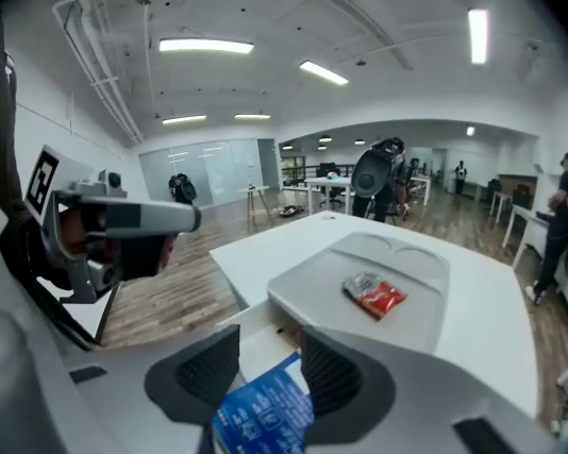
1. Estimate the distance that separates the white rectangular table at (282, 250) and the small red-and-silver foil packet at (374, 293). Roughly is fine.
About 32 cm.
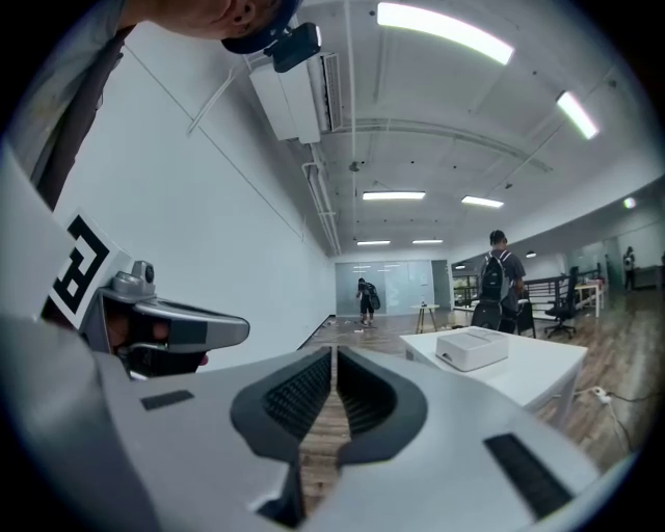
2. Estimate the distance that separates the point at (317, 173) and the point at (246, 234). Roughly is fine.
About 147 cm.
